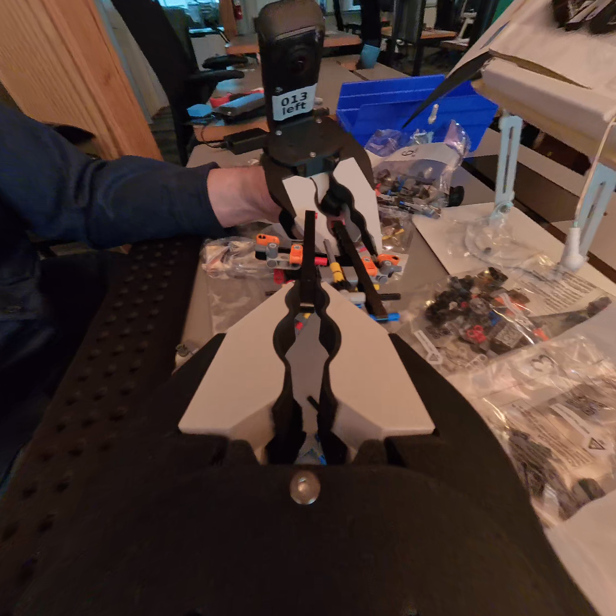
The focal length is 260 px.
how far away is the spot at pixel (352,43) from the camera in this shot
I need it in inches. 56.7 inches
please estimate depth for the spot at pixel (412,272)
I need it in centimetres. 33.1 centimetres
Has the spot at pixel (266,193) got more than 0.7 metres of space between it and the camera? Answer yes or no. no
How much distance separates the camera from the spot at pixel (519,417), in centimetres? 20.4 centimetres
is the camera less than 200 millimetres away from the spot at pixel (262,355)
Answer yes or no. yes
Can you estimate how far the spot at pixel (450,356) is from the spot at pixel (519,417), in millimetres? 66 millimetres
